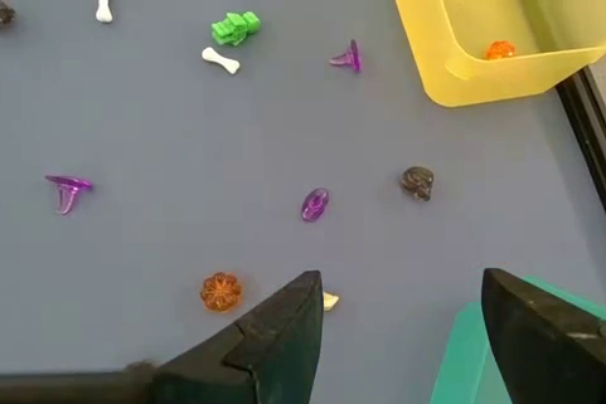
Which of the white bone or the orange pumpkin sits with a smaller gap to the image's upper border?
The white bone

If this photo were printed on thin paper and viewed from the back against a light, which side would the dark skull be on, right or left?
Left

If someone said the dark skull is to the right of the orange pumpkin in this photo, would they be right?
Yes

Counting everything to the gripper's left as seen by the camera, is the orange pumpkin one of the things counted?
Yes

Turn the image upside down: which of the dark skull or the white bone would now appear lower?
The white bone

